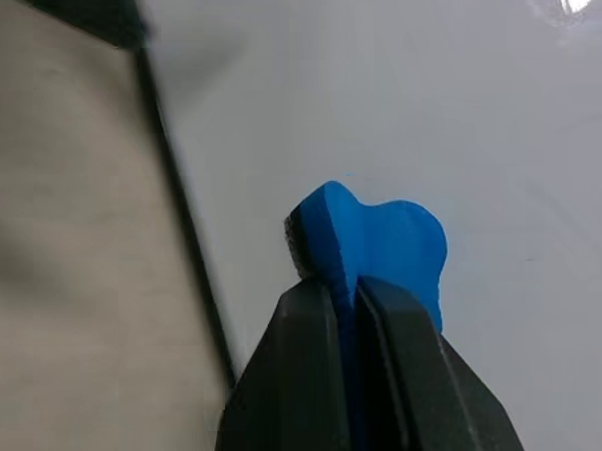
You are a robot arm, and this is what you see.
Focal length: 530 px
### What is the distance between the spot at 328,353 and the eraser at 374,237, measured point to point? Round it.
I get 2 inches.

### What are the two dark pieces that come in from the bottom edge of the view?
They are the jaws of your gripper.

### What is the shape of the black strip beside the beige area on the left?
long, thin and straight

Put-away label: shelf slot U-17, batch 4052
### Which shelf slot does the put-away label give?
The label gives shelf slot U-17.

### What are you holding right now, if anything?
a blue object with a dark side

